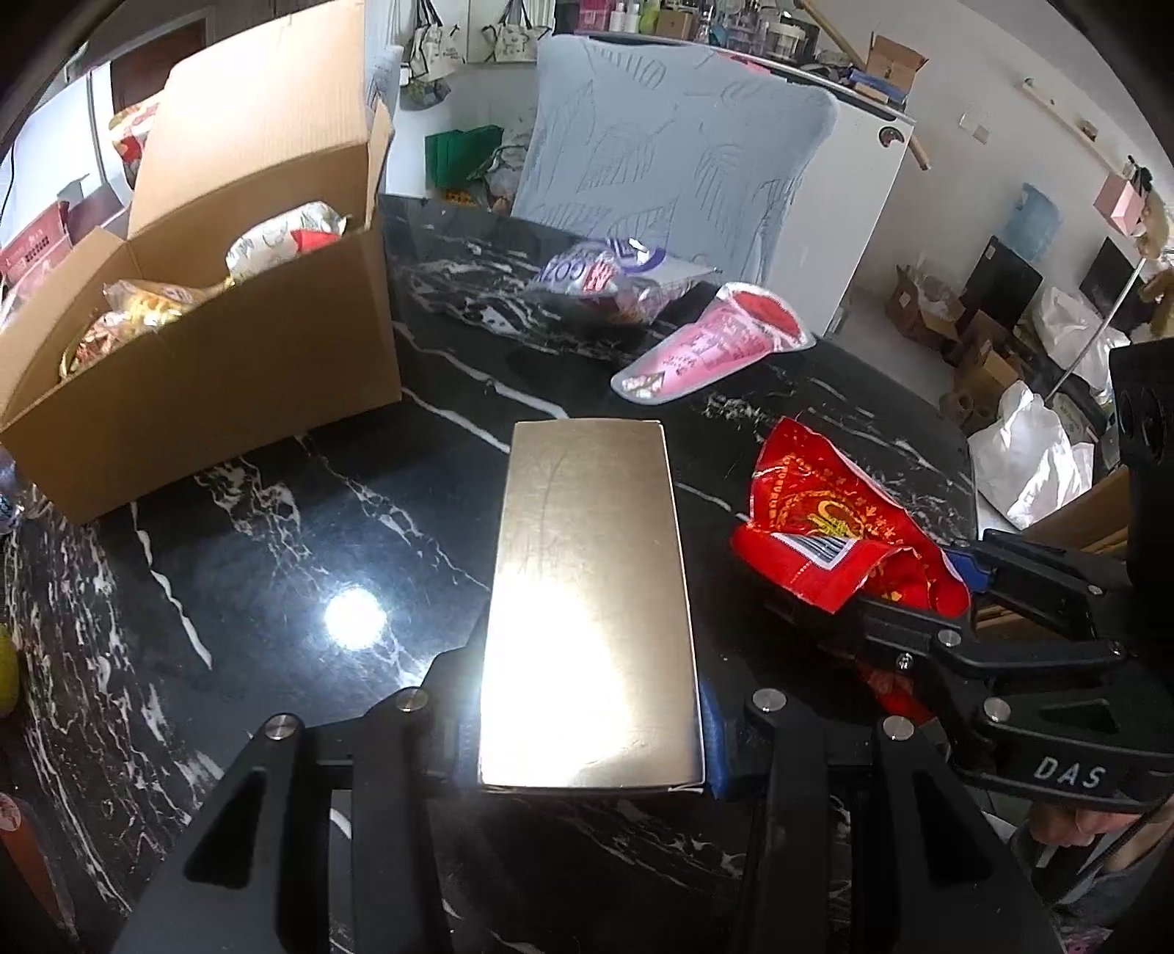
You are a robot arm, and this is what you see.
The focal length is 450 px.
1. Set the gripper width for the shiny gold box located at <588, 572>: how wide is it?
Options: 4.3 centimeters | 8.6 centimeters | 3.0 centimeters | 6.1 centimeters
4.3 centimeters
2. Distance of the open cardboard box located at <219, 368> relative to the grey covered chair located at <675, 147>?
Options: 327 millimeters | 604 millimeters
604 millimeters
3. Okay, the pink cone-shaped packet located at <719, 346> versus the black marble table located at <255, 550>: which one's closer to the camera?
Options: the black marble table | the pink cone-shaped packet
the black marble table
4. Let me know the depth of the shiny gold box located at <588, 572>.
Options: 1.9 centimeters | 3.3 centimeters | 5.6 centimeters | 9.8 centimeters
9.8 centimeters
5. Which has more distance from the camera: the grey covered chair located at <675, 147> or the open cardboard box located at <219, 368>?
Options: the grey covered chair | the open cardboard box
the grey covered chair
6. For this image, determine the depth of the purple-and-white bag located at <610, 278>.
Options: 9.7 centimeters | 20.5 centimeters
20.5 centimeters
